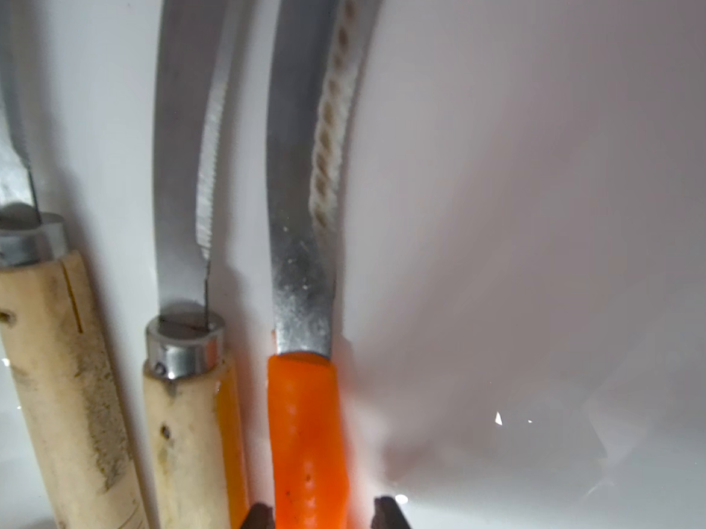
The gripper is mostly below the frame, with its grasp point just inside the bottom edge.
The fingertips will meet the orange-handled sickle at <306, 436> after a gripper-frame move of 0.5 cm to the left, 2.3 cm up and 0.4 cm forward.
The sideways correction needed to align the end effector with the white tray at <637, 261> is 5.2 cm to the right.
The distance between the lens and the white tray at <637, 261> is 6.8 cm.
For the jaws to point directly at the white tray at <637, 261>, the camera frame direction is up.
